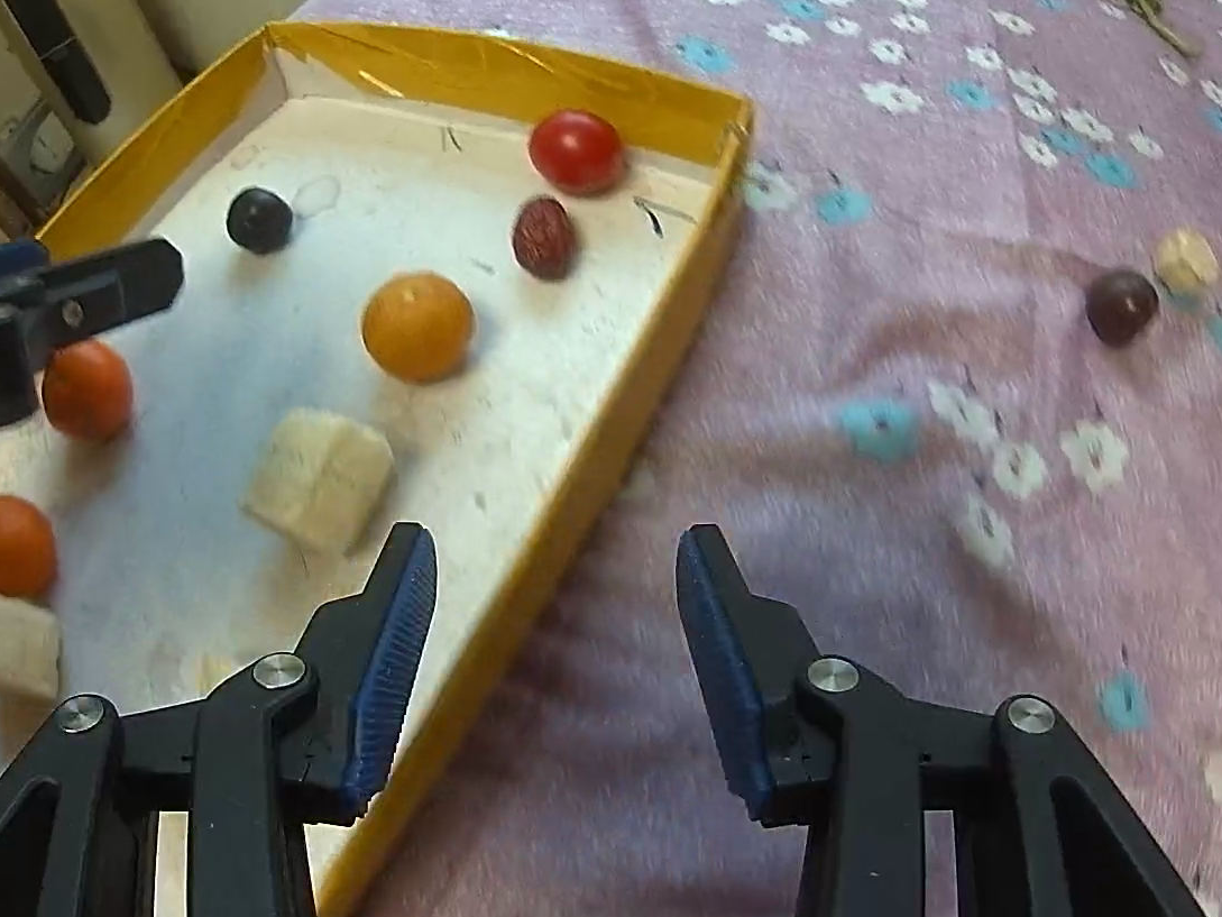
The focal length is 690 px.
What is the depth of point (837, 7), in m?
0.297
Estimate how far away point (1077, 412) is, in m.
0.163
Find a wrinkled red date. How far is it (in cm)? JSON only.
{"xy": [544, 244], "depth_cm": 21.3}
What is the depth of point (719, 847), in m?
0.125
